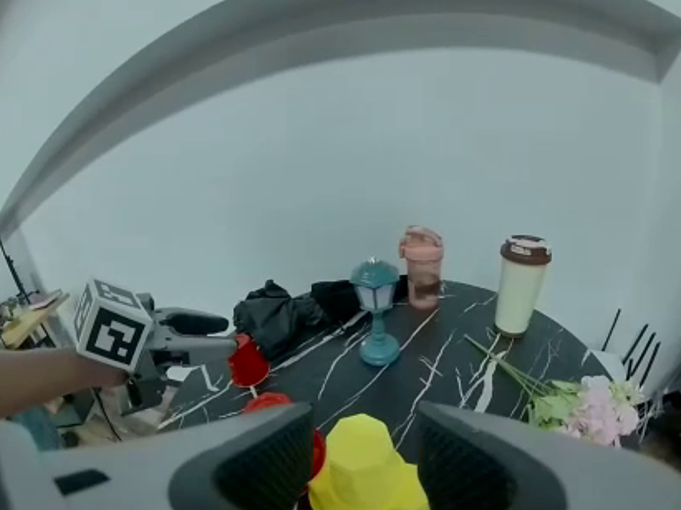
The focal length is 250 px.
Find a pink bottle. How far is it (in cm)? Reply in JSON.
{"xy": [423, 249], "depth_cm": 51.8}
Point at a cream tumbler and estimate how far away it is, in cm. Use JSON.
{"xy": [526, 254], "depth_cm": 36.9}
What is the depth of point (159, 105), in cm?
57.4
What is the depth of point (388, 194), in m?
0.638
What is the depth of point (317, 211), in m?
0.686
